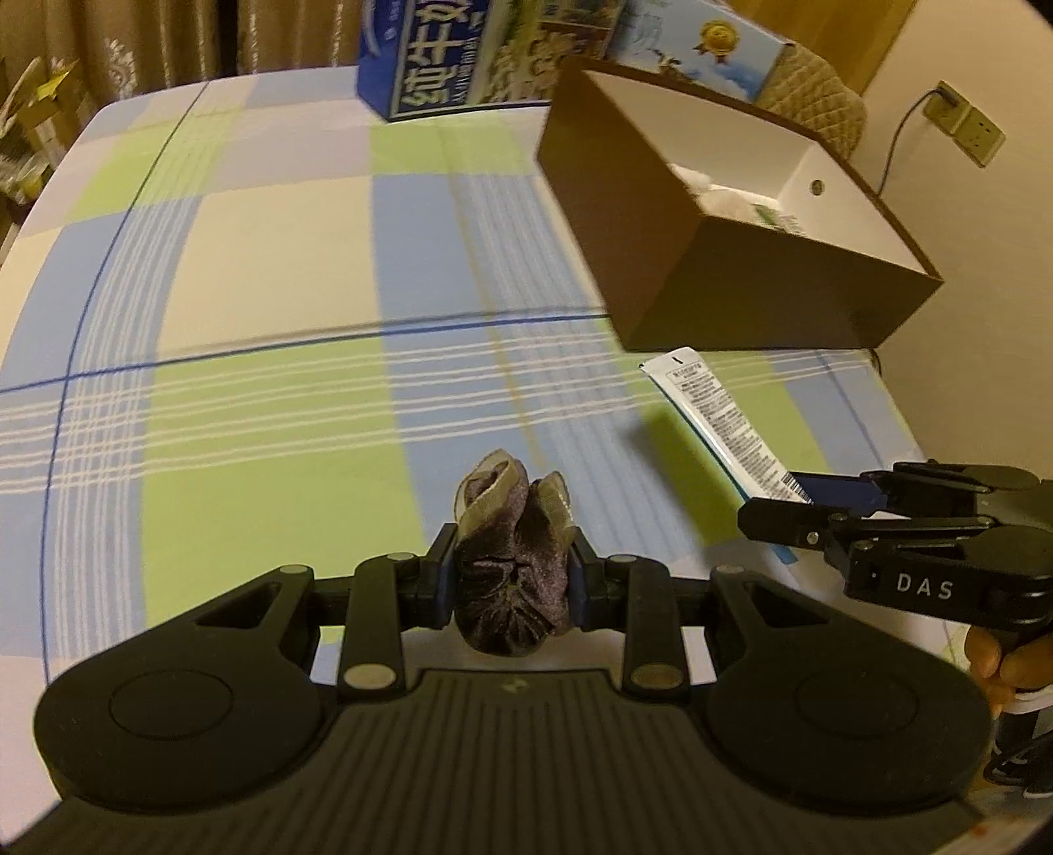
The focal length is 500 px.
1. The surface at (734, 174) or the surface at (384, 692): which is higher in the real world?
the surface at (384, 692)
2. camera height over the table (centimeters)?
approx. 23.3 cm
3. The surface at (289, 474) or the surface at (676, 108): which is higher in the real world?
the surface at (676, 108)
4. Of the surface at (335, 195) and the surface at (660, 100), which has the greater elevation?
the surface at (660, 100)
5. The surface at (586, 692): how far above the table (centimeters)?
approx. 16.9 cm
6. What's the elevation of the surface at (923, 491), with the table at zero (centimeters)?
approx. 11.9 cm
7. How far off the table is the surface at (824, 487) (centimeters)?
approx. 8.0 cm
